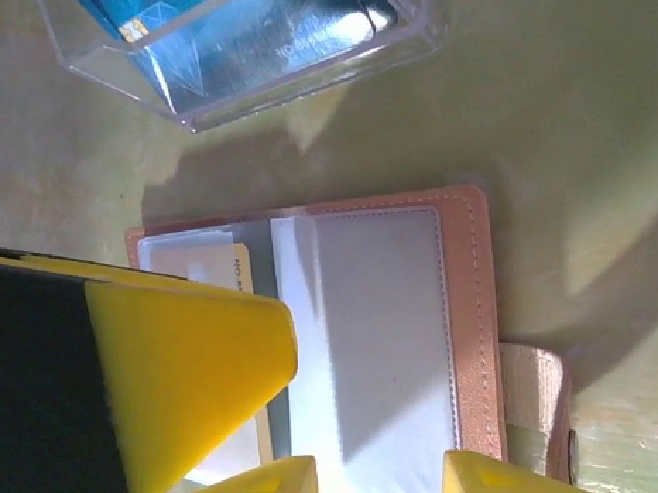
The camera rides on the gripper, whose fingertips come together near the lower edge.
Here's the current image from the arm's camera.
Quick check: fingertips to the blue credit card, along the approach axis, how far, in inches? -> 3.2 inches more.
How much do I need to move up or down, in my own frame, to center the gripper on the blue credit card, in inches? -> About 2.9 inches up.
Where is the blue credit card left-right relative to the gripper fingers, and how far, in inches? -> 0.7 inches to the left, more or less.
